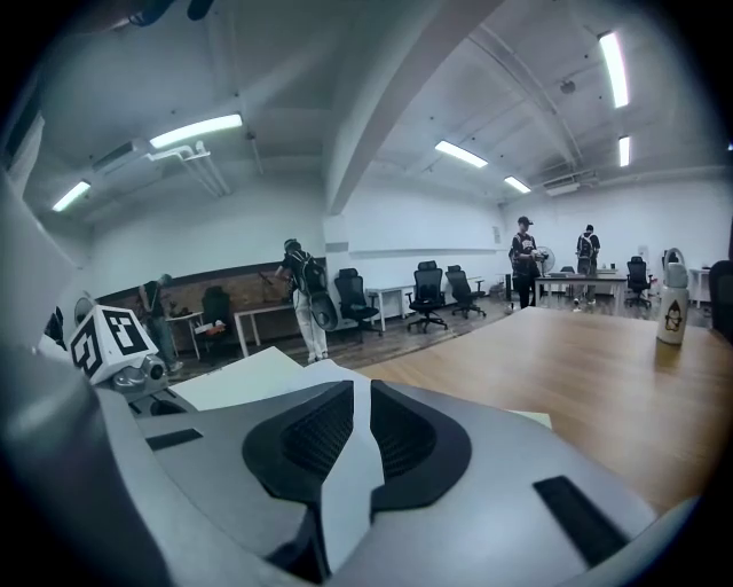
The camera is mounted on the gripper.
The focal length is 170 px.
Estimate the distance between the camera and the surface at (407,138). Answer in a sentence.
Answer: The camera sees the surface at (407,138) at a depth of 2.23 metres.
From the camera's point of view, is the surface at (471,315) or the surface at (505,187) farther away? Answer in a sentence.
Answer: Comparing the surface at (505,187) with the surface at (471,315), the object at greater depth is the surface at (505,187).
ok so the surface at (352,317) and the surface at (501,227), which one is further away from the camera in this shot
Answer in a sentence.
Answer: Of the surface at (352,317) and the surface at (501,227), the more remote from the camera is the surface at (501,227).
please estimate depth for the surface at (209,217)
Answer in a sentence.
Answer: The distance between the lens and the surface at (209,217) is 2.23 metres.
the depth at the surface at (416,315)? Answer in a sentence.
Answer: The surface at (416,315) has a depth from the camera of 3.48 metres.
